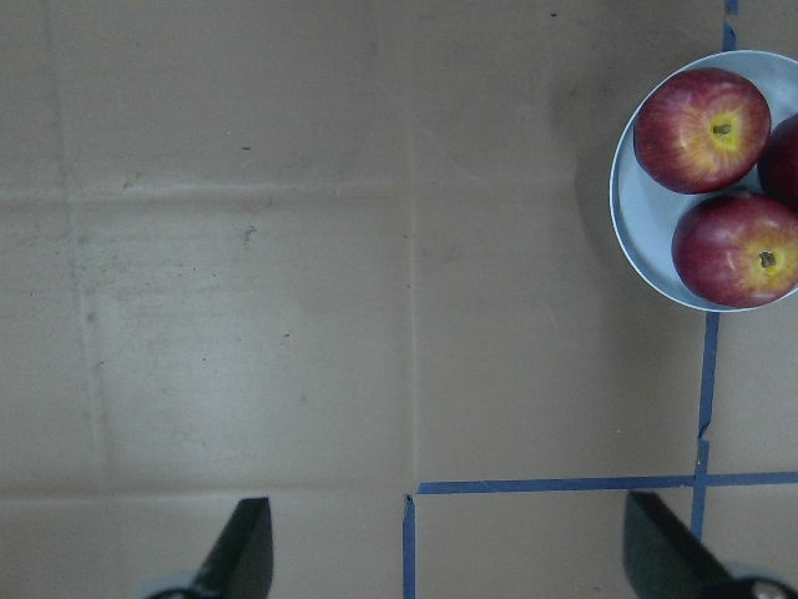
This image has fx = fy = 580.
How far does the apple @ (702, 127) sit to either side of the jaws?
(A) left: 6.7 inches
(B) right: 6.7 inches
B
How far in front of the tool tip does the apple @ (702, 127) sit along the approach axis, ignoring sideways offset?
(A) 8.3 inches
(B) 12.6 inches
A
In the robot's wrist image, does the tool tip move up or down to aim at the apple @ (702, 127)?
(A) up
(B) down
A
